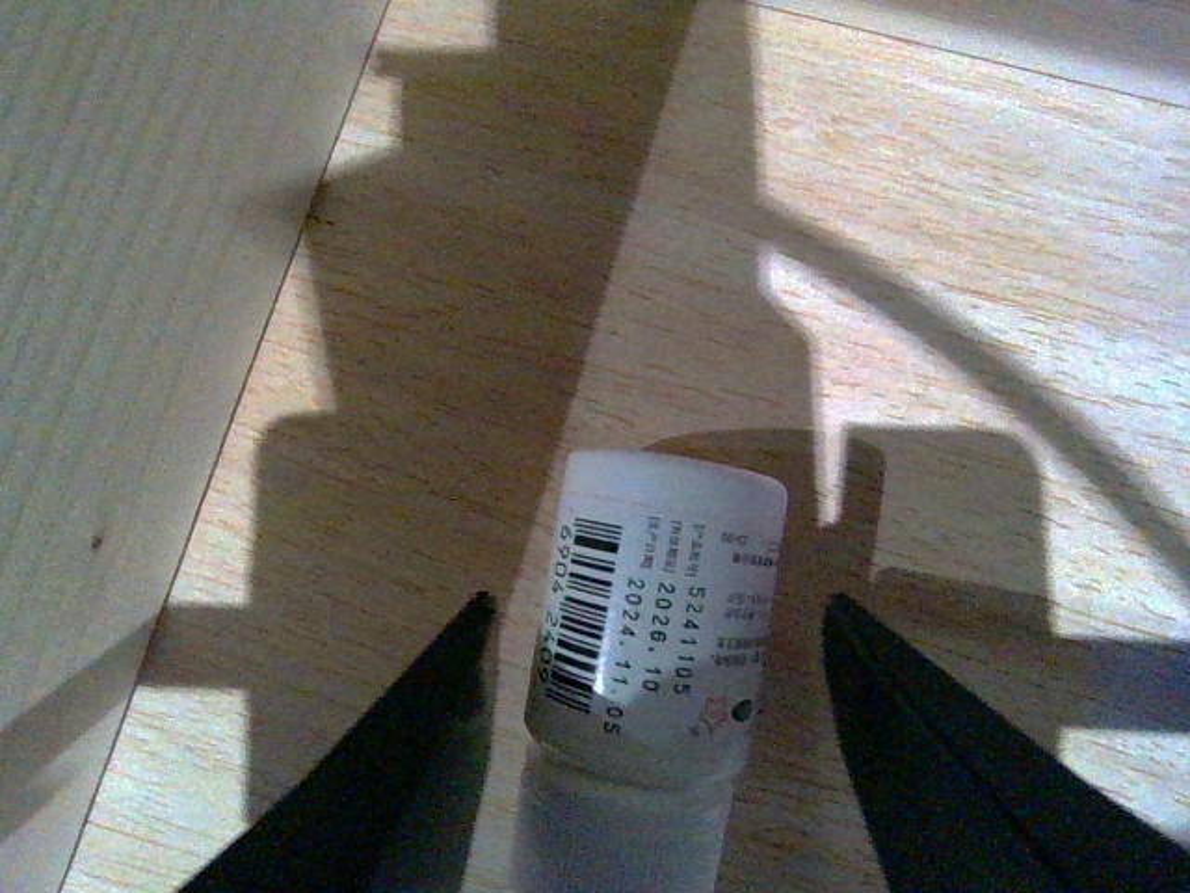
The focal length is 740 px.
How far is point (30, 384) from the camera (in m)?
0.078
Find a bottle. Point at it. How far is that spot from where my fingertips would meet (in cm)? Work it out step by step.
Where the fingertips would meet: pixel (653, 621), depth: about 10.0 cm
Bottle: pixel (662, 559), depth: about 8.4 cm
Forward = object depth - fingertip depth = 8.4 - 10.0 = -1.6 cm
Right of the fingertips: about 0.0 cm
Down from the fingertips: about -1.1 cm
Straight-line distance = sqrt(forward^2 + right^2 + down^2) = sqrt((-1.6)^2 + 0.0^2 + (-1.1)^2) = 1.9 cm
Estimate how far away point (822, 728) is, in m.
0.107
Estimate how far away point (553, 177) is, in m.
0.118
